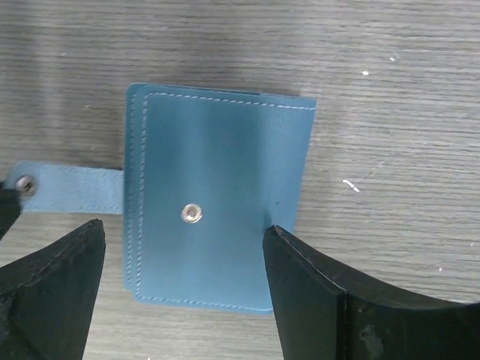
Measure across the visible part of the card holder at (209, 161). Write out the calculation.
Physical size: about 12.2 cm
Edges: (8, 176), (297, 207)
Size in pixels = sqrt((297 - 8)^2 + (207 - 176)^2) = 291 px
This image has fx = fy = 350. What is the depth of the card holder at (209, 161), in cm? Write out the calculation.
Depth = focal length * physical size / size in pixels = 350 * 12.2 / 291 = 14.7 cm
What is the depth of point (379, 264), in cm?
18.0
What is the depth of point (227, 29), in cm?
14.3
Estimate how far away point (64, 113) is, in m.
0.158
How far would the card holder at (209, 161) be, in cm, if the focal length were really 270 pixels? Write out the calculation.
Depth = focal length * physical size / size in pixels = 270 * 12.2 / 291 = 11.3 cm
